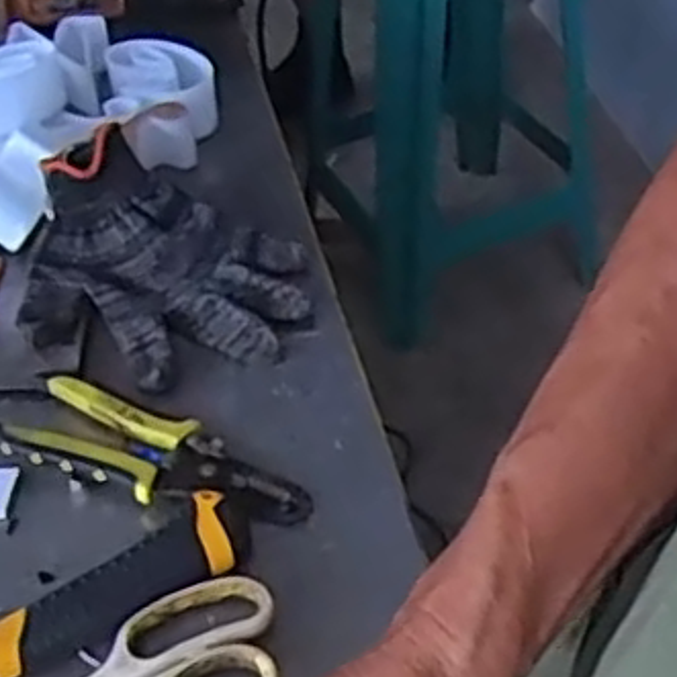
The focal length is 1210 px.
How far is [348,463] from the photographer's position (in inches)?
24.86

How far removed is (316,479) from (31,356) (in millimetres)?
195

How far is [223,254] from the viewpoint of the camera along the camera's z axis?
29.10 inches

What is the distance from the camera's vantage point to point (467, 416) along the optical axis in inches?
68.96

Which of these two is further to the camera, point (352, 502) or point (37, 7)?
point (37, 7)

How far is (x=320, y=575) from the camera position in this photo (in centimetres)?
57.0

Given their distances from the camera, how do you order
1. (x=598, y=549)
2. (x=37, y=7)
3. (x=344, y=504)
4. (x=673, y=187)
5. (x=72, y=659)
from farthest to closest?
(x=37, y=7), (x=344, y=504), (x=72, y=659), (x=673, y=187), (x=598, y=549)

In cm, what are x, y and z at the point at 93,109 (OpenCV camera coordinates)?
(-17.6, -16.4, 86.5)

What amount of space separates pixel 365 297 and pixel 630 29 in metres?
0.61

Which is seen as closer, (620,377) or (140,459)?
(620,377)

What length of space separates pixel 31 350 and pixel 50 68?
0.735 feet

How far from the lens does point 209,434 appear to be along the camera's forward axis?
63.9 centimetres

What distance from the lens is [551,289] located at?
1.86 meters

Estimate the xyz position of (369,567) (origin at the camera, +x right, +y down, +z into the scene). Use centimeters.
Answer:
(1.4, 10.9, 57.5)

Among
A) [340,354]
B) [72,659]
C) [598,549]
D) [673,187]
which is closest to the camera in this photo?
[598,549]

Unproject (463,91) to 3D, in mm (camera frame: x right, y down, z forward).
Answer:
(210, -418, 2067)

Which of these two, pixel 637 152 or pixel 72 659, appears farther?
pixel 637 152

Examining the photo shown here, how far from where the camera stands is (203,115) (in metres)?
0.85

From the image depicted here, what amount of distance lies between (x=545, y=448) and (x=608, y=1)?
5.506 feet

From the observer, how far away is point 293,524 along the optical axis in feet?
1.97

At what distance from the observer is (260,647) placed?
534 millimetres

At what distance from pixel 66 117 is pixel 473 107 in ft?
4.52

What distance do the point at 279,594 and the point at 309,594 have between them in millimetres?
14
